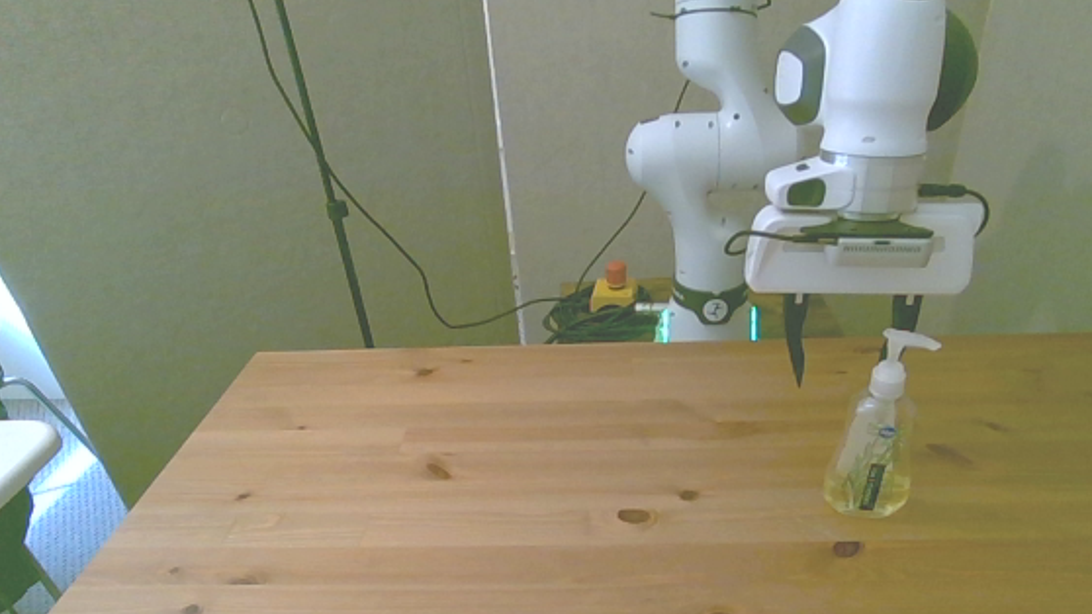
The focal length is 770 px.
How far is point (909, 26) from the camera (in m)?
0.58
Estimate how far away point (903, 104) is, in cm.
60.2
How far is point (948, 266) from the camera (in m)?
0.68
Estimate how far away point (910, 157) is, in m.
0.63
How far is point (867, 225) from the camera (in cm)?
65.8
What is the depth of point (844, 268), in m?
0.69
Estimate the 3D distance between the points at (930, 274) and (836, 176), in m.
0.13
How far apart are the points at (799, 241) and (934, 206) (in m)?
0.12
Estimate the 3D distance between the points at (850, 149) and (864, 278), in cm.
11.9
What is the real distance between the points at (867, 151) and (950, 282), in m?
0.15
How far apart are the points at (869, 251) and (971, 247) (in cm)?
8.6
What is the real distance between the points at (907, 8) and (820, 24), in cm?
9.6
